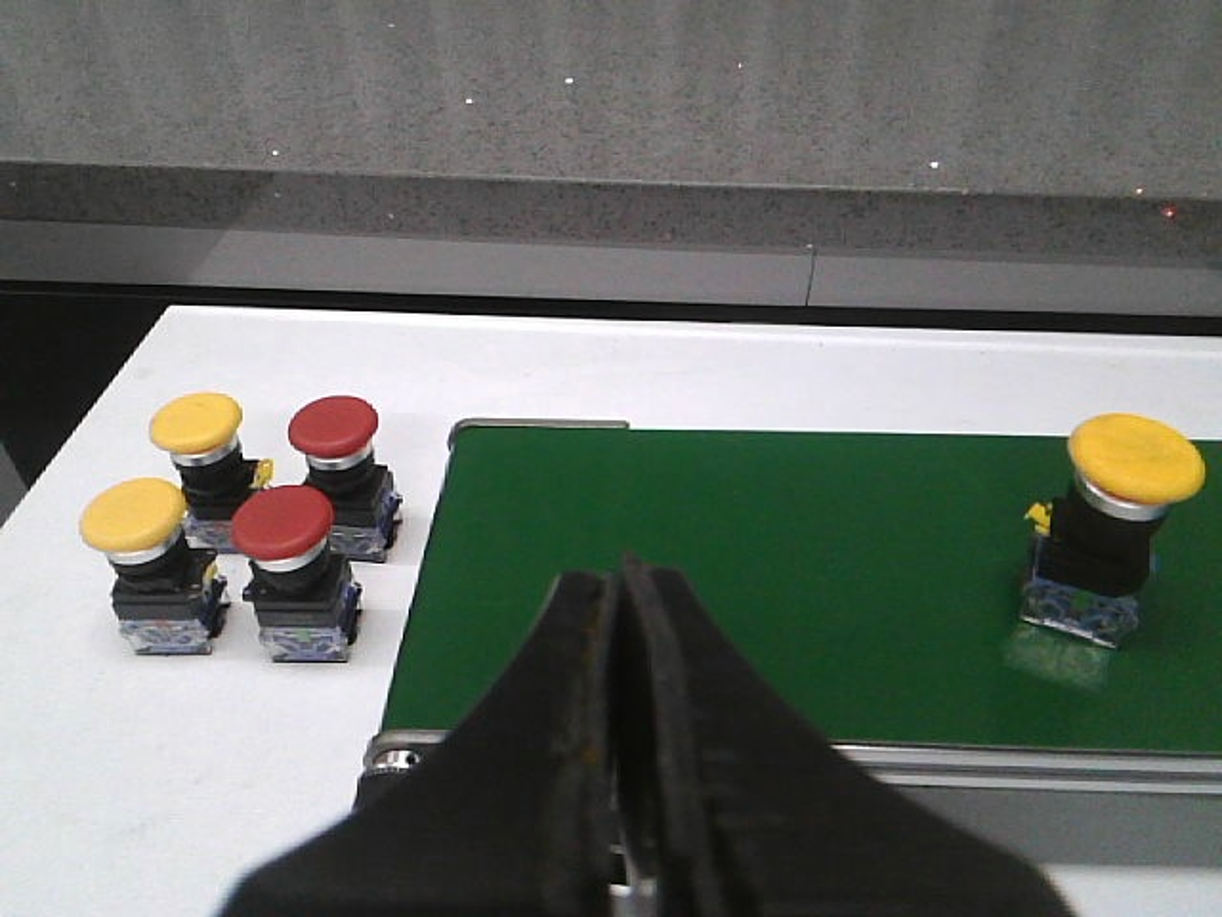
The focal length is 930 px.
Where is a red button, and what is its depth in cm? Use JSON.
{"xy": [333, 428], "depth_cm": 40.3}
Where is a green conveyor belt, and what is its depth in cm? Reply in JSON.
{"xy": [860, 558], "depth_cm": 35.5}
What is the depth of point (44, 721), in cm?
37.9
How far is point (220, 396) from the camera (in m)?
0.421
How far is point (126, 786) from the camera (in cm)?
35.7
